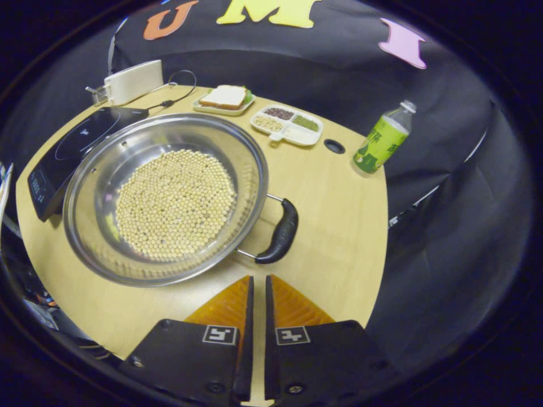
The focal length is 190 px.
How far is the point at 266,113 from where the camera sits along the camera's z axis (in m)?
0.42

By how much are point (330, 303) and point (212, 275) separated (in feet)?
0.52

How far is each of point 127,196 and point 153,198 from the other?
0.149ft

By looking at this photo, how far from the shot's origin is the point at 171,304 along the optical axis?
0.515 feet

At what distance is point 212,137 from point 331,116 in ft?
1.71

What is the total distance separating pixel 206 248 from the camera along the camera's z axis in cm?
18.5

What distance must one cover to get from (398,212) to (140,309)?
105.0 cm

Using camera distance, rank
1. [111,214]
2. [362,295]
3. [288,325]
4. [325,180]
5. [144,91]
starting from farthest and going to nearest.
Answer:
[144,91] → [325,180] → [362,295] → [111,214] → [288,325]

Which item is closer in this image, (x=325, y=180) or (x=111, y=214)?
(x=111, y=214)

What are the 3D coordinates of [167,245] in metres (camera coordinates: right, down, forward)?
(-0.119, 0.054, 0.179)

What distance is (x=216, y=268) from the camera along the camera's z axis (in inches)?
7.86

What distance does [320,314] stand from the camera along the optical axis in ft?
0.28

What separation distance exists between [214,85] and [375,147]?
0.67 meters

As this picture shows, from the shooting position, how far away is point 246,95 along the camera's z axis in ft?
1.39

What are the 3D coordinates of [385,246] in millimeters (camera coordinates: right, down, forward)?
(202, 84, 265)

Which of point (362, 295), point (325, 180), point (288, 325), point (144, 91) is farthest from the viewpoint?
point (144, 91)

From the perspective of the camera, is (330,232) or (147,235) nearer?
(147,235)

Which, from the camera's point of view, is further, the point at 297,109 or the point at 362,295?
the point at 297,109

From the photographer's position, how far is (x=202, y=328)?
6.0 centimetres

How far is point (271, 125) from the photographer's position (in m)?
0.39

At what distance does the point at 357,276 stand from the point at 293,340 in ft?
0.70

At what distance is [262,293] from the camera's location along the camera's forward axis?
7.42 inches

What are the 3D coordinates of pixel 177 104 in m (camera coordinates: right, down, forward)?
(-0.272, -0.341, 0.412)
